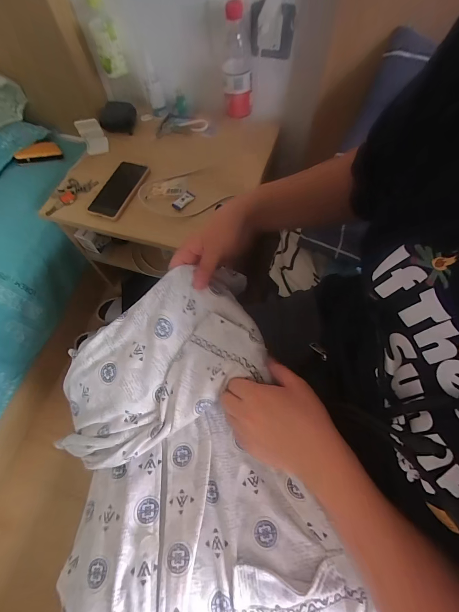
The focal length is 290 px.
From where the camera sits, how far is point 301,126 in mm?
763

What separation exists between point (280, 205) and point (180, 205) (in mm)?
310

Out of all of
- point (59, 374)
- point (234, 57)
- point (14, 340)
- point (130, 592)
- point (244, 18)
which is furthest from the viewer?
point (59, 374)

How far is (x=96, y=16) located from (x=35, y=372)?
95.5 cm

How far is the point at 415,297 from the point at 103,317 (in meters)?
0.986

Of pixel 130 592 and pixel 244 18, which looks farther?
pixel 244 18

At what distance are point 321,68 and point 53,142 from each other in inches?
30.56

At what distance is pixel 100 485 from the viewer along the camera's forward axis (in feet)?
1.195

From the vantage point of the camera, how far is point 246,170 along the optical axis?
2.318 ft

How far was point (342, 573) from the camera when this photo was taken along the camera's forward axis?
0.294 m

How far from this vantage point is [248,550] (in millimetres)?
297

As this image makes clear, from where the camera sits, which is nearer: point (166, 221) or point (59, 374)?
point (166, 221)

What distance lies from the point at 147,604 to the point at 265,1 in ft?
2.933

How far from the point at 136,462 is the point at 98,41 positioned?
87.7 centimetres

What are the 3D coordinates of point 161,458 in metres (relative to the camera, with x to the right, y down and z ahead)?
(-0.083, 0.186, 0.351)

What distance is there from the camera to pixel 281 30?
572 millimetres

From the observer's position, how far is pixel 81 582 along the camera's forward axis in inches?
11.92

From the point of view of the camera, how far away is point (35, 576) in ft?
2.321

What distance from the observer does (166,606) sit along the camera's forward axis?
0.271 meters

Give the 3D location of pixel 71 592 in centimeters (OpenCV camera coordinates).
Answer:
(-17.2, 31.1, 31.1)

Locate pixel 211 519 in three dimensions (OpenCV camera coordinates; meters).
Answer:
(-0.021, 0.232, 0.316)

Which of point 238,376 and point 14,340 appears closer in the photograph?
point 238,376

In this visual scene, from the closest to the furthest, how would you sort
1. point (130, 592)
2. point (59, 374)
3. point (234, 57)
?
1. point (130, 592)
2. point (234, 57)
3. point (59, 374)
